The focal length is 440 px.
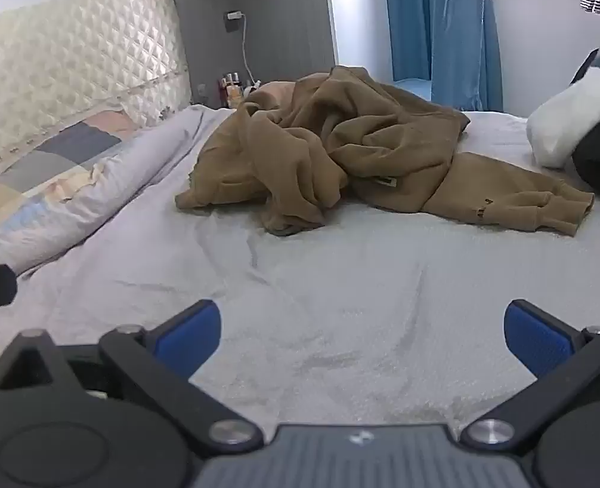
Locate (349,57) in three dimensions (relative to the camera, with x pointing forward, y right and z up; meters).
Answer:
(1.800, 0.199, 0.805)

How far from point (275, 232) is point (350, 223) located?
0.11 metres

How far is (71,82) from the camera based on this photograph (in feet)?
3.76

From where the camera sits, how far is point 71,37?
1.12m

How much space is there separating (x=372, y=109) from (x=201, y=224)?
0.35 metres

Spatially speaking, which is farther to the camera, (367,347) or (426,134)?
(426,134)

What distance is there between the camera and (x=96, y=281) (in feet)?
2.19

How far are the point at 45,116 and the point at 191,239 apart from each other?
75.1cm

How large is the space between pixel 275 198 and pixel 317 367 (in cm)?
29.2

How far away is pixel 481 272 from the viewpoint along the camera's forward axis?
493 millimetres

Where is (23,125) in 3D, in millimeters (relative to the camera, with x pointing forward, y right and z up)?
(1017, -770, 295)

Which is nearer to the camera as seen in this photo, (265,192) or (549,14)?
(265,192)

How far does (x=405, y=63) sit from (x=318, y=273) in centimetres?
215.7

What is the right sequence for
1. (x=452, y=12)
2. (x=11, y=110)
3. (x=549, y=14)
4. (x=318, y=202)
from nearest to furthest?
(x=318, y=202)
(x=11, y=110)
(x=452, y=12)
(x=549, y=14)

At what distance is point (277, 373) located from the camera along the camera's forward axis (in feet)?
1.46

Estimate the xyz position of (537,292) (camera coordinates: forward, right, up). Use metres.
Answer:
(0.441, 0.260, -0.059)

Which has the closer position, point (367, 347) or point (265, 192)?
point (367, 347)

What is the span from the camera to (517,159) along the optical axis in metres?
0.73

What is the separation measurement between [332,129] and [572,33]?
6.872ft

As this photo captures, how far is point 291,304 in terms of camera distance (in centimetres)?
52.0

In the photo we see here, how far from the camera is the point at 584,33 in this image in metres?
1.86

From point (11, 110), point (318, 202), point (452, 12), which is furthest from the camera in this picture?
point (452, 12)

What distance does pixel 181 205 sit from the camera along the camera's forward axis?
0.80 metres
